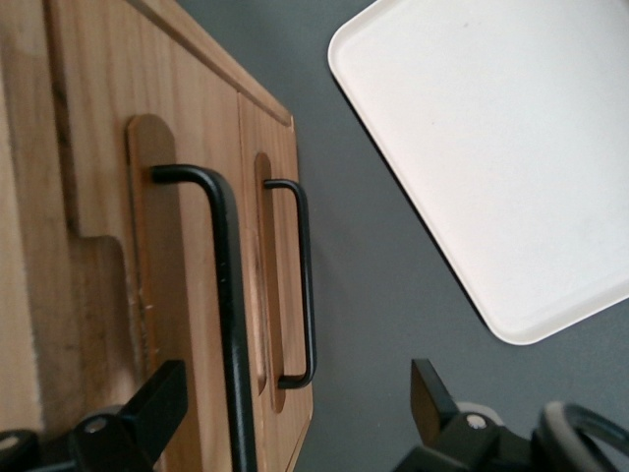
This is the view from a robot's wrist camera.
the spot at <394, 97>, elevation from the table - 0 mm
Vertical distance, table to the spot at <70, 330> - 320 mm
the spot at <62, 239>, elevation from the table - 319 mm
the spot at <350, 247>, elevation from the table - 0 mm
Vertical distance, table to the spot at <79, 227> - 311 mm
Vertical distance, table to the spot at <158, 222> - 273 mm
